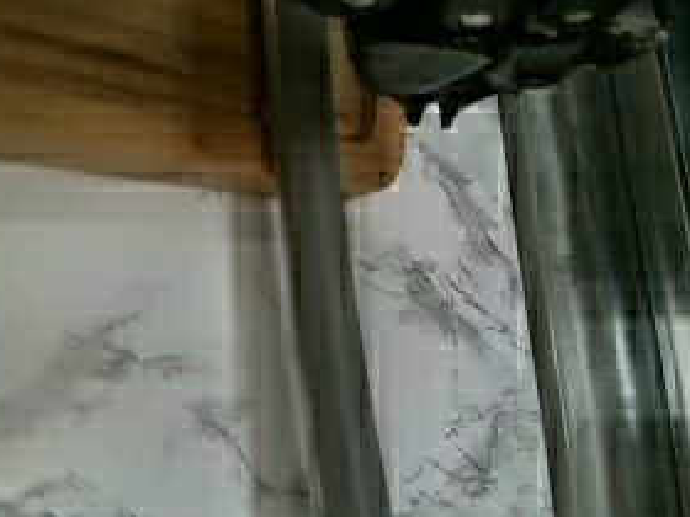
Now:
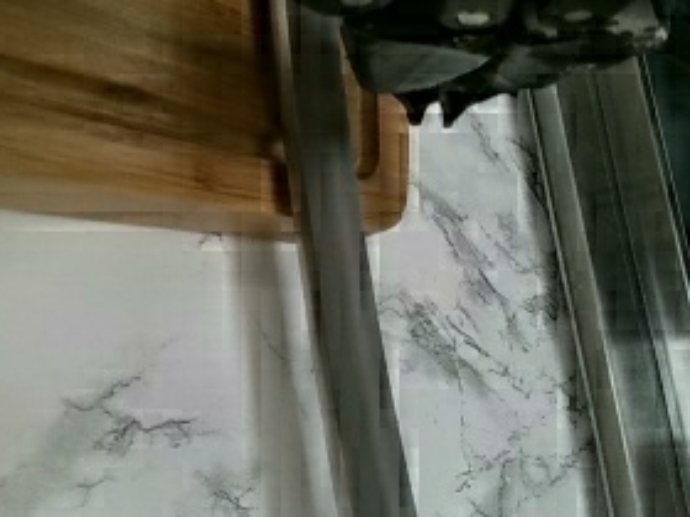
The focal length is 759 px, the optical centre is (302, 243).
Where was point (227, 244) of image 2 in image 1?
[226, 200]
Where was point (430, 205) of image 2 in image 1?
[435, 168]
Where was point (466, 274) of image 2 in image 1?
[469, 235]
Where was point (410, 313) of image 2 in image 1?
[407, 270]
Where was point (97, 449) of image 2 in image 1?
[95, 376]
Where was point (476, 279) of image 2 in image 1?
[480, 240]
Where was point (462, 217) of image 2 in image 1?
[468, 180]
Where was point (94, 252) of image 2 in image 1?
[98, 203]
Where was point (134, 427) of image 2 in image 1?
[130, 359]
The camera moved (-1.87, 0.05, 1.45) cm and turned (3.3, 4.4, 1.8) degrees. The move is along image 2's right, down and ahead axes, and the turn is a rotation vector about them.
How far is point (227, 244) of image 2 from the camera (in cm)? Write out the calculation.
Match in image 1: (226, 200)
Lens distortion: small
With the camera's turn undone = (226, 200) rotated by (-3.3, -4.4, -1.8) degrees = (166, 247)
Disparity in x = 166 - 227 = -61 px
Pixels from centre = 166 - 302 = -136 px
Depth = (focal length * move right - pixels from centre * move ahead) / disparity = (759 * (-1.87) - (-136) * 1.45) / (-61) = (-1419.33 - (-197.2)) / (-61) = -1222.13 / (-61) = 20.0 cm
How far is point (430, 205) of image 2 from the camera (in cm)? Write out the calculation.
Match in image 1: (435, 168)
Lens distortion: small
With the camera's turn undone = (435, 168) rotated by (-3.3, -4.4, -1.8) degrees = (373, 209)
Disparity in x = 373 - 430 = -57 px
Pixels from centre = 373 - 302 = 71 px
Depth = (focal length * move right - pixels from centre * move ahead) / disparity = (759 * (-1.87) - 71 * 1.45) / (-57) = (-1419.33 - 102.95) / (-57) = -1522.28 / (-57) = 26.7 cm
